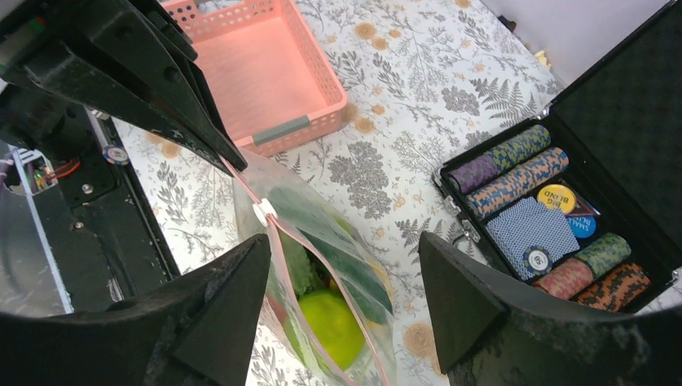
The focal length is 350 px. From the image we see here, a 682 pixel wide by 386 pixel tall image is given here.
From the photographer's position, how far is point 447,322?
107 mm

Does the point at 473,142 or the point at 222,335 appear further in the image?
the point at 473,142

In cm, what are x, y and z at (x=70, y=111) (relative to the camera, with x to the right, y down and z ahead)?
(-42.8, -12.8, 55.9)

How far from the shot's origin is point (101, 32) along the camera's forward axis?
152 mm

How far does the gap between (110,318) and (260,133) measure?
43.2cm

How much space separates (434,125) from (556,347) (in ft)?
1.843

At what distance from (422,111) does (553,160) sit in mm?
214

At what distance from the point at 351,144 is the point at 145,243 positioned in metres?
0.337

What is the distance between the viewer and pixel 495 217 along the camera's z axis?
1.635ft

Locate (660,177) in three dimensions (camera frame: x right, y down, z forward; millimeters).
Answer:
(436, -21, 469)

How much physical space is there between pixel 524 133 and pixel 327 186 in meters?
0.310

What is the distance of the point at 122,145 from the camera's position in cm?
56.1

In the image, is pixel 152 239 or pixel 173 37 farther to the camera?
pixel 152 239

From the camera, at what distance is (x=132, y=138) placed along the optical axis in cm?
56.2

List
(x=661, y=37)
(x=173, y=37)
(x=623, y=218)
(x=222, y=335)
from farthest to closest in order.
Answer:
(x=623, y=218)
(x=661, y=37)
(x=173, y=37)
(x=222, y=335)

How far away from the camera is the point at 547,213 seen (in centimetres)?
49.8

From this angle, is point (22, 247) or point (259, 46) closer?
point (22, 247)

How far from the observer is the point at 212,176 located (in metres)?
0.541

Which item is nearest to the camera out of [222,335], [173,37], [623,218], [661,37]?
[222,335]

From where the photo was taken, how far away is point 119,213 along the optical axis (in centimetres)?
51.4

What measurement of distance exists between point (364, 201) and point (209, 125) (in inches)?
13.37

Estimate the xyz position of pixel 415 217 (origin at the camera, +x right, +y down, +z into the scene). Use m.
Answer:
(0.112, 0.037, 0.523)

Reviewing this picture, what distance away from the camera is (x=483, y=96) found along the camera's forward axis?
1.992 ft
